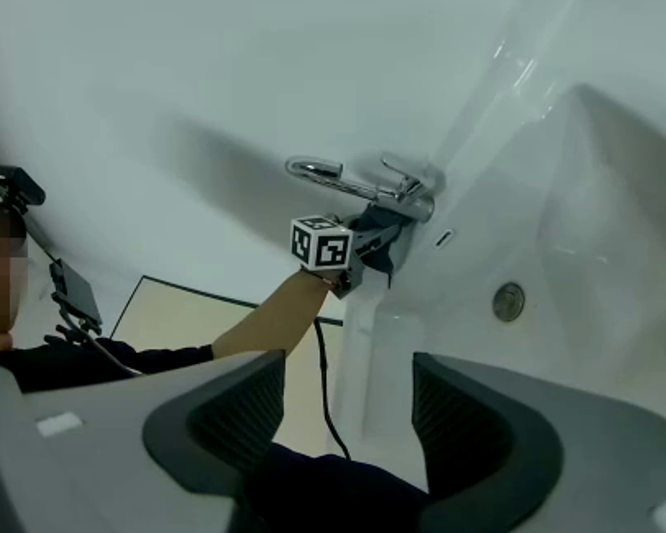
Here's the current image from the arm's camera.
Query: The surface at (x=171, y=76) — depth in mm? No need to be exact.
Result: approx. 328 mm
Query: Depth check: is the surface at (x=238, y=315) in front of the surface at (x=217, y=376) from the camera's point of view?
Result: no
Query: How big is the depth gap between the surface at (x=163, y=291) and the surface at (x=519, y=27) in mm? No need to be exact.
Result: approx. 965 mm
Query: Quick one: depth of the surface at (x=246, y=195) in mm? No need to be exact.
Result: approx. 563 mm
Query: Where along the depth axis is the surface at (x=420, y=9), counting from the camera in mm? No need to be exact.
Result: approx. 206 mm
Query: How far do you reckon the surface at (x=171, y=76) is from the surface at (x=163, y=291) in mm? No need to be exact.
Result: approx. 1092 mm
